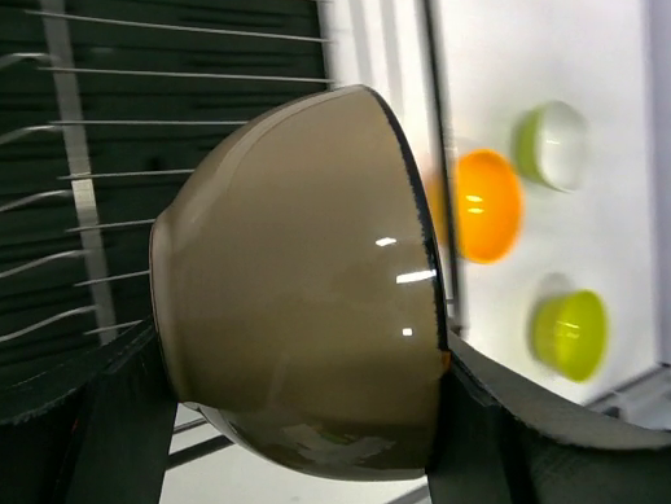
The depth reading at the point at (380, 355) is 101 mm.
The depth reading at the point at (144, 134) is 342 mm.
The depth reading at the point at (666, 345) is 864 mm.
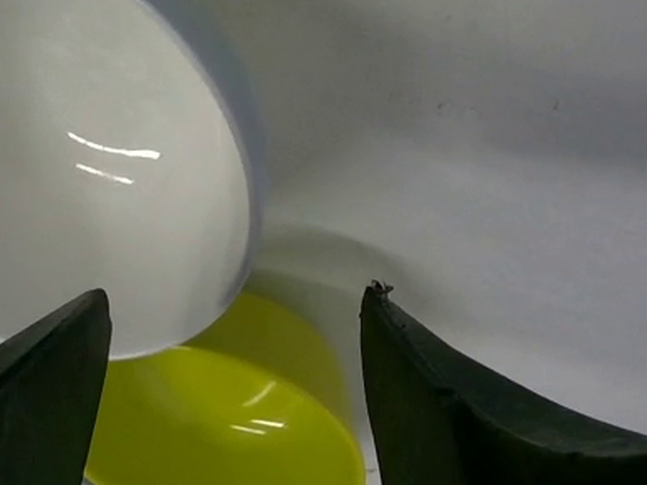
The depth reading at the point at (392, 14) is 171 mm.
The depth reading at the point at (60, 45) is 187 mm.
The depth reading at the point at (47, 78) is 195 mm.
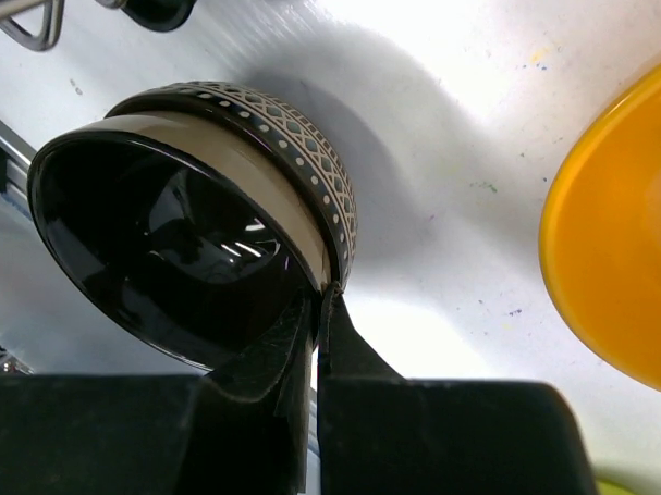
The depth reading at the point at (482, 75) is 147 mm.
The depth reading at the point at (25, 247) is 398 mm.
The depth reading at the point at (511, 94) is 146 mm.
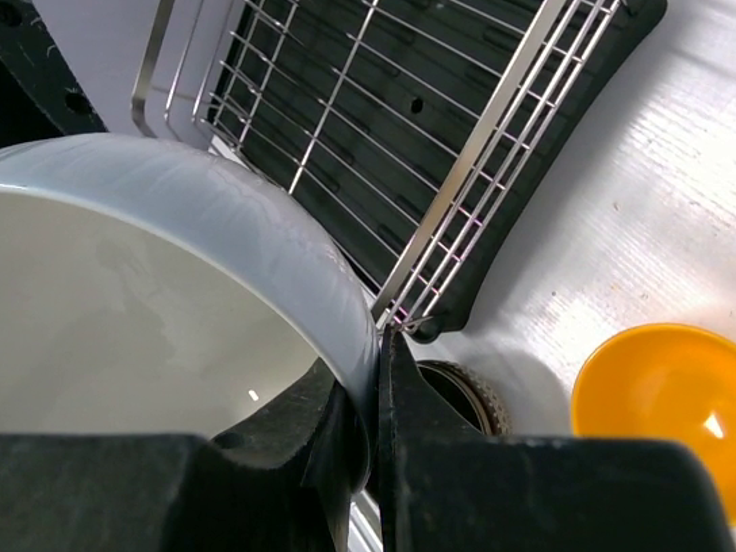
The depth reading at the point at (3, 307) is 142 mm.
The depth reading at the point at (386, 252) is 463 mm.
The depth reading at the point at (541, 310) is 394 mm.
